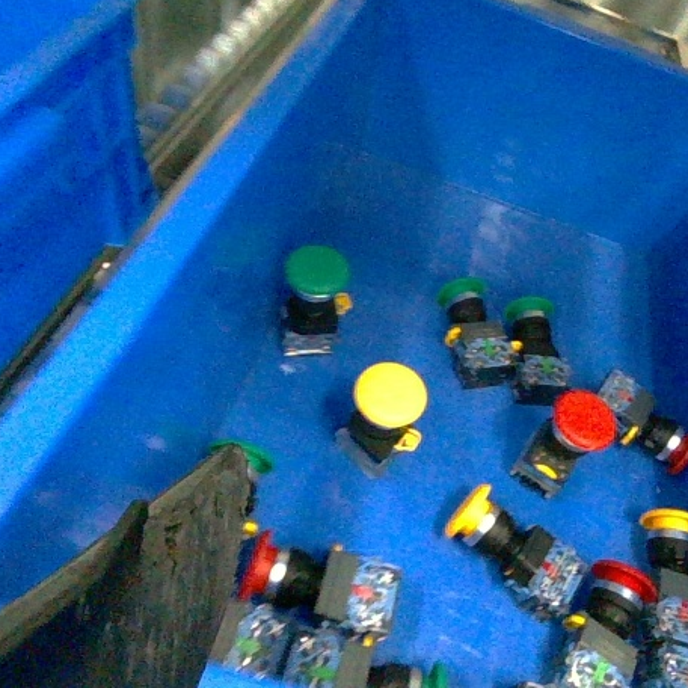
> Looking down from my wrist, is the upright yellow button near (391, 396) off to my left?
Yes.
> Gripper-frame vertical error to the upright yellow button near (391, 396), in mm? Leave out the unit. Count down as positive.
121
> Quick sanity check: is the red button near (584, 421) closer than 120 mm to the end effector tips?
No.
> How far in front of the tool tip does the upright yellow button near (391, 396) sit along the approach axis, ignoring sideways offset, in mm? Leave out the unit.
186
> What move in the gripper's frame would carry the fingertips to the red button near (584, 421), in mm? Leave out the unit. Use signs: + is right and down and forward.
(79, 152, 202)
